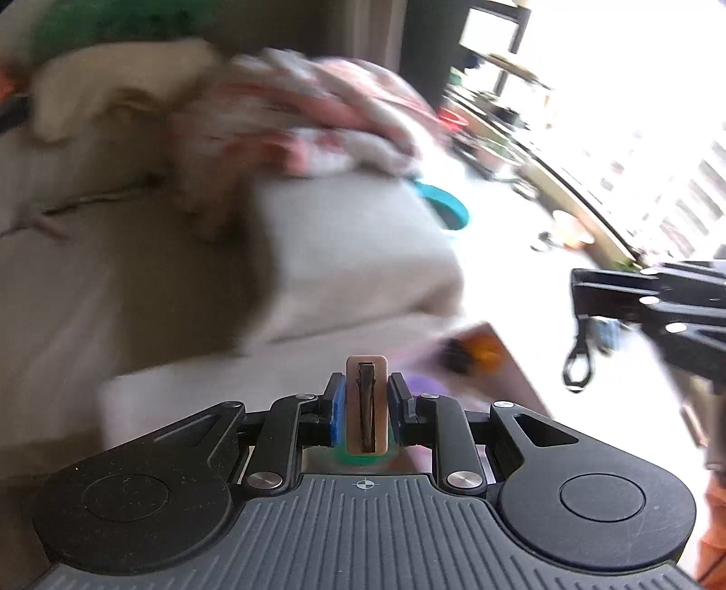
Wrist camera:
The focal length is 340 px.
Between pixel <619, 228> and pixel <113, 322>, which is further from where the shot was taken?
pixel <619, 228>
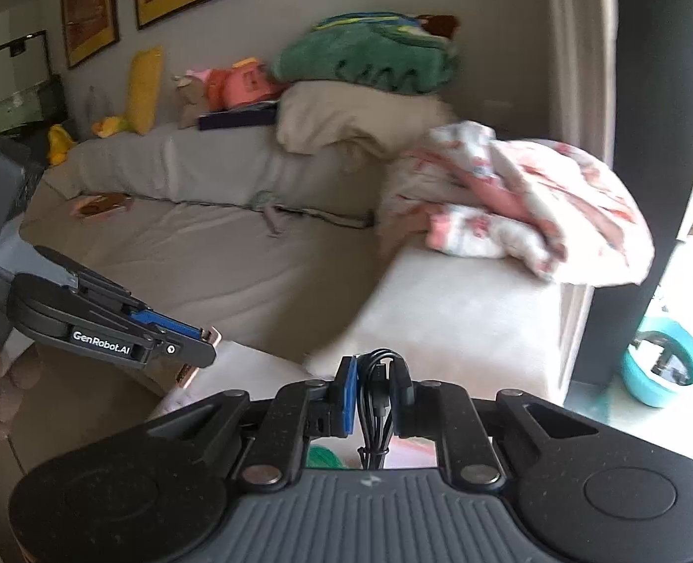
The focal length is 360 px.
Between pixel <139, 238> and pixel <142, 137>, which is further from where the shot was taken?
pixel <142, 137>
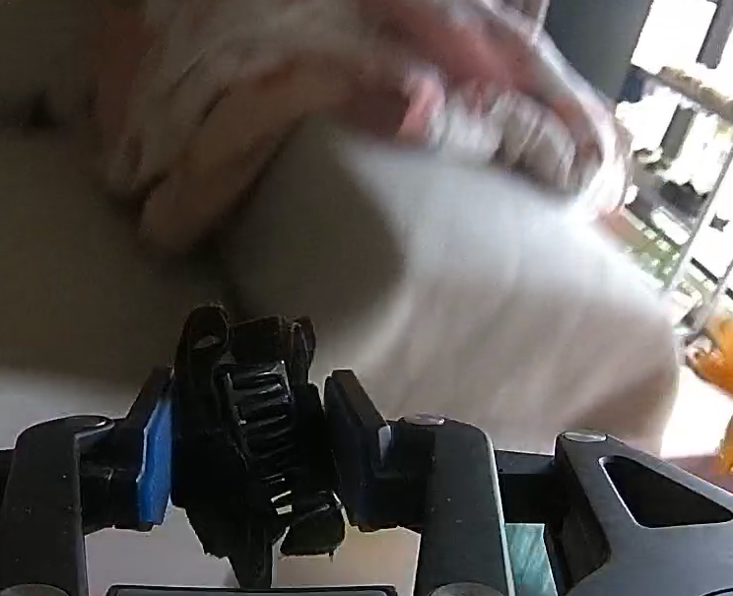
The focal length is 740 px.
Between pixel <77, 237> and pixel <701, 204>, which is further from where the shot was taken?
pixel <701, 204>
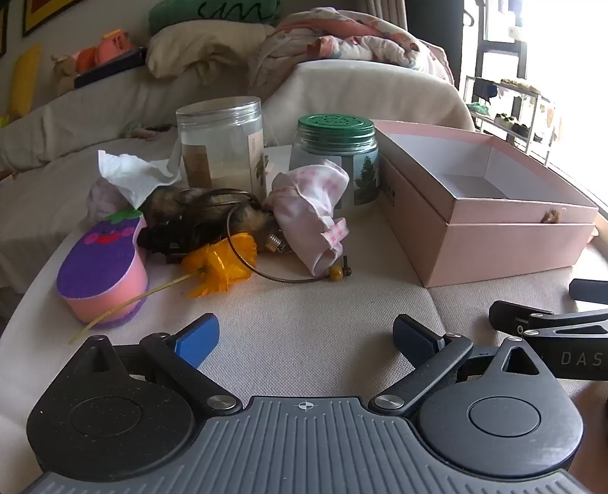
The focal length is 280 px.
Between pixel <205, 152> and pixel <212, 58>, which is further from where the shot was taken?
pixel <212, 58>
